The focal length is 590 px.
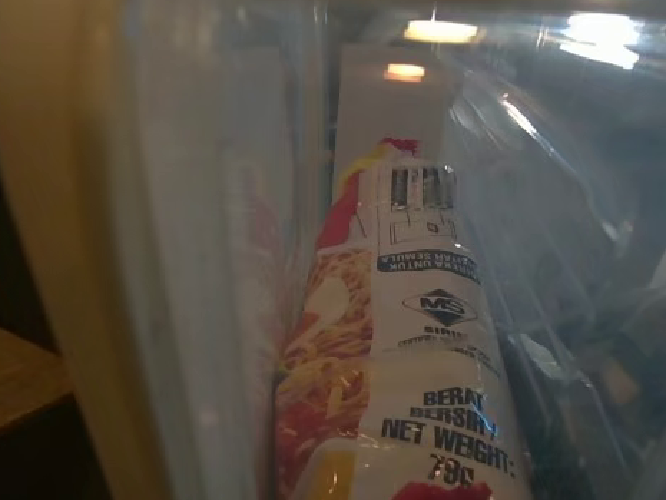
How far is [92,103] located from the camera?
168 millimetres

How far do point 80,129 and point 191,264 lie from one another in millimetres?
52

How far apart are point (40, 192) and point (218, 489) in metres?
0.102

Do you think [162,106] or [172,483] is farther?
[162,106]

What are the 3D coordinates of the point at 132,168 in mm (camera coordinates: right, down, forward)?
(-58, -23, 170)

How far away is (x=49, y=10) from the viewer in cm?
17.0

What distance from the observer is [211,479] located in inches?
5.69

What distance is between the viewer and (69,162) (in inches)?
7.14

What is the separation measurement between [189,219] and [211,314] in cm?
3.3

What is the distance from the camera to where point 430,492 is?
0.252ft

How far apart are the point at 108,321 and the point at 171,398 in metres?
0.027

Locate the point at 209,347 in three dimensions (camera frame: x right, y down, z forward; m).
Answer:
(-0.039, 0.031, 0.182)

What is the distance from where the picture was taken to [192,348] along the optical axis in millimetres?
177

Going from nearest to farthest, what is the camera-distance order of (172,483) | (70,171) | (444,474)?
1. (444,474)
2. (172,483)
3. (70,171)

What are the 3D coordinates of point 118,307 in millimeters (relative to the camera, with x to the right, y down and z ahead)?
(-58, 15, 156)

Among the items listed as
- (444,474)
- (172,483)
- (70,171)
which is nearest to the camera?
(444,474)

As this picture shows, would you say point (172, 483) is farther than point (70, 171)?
No

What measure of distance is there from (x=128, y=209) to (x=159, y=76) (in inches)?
2.12

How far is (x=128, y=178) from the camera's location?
0.551 feet

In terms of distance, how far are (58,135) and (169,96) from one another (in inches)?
1.54

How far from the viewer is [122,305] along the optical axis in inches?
6.18

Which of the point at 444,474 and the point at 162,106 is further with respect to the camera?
the point at 162,106

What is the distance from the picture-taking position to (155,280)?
170 mm
